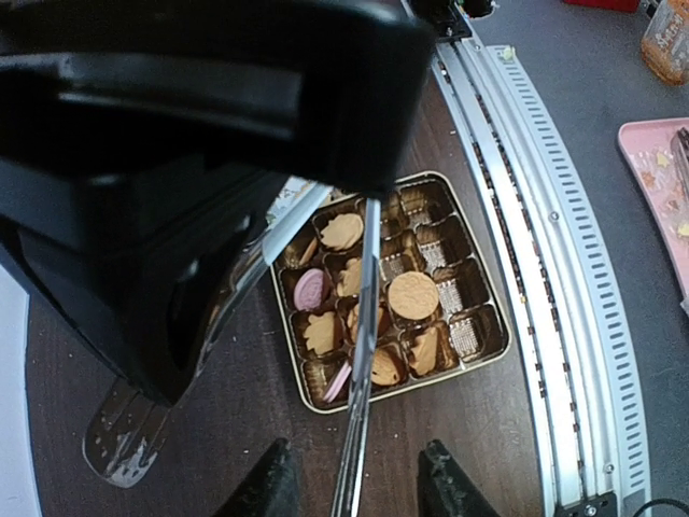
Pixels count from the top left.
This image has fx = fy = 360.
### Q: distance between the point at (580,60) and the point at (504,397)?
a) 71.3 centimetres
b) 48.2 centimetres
b

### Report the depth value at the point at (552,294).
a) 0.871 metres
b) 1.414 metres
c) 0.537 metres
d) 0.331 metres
d

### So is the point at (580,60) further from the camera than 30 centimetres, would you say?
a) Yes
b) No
a

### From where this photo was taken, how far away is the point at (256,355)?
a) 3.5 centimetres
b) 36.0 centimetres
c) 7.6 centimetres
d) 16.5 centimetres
b

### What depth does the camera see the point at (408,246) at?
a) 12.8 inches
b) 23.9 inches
a

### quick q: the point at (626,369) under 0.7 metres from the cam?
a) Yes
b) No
a

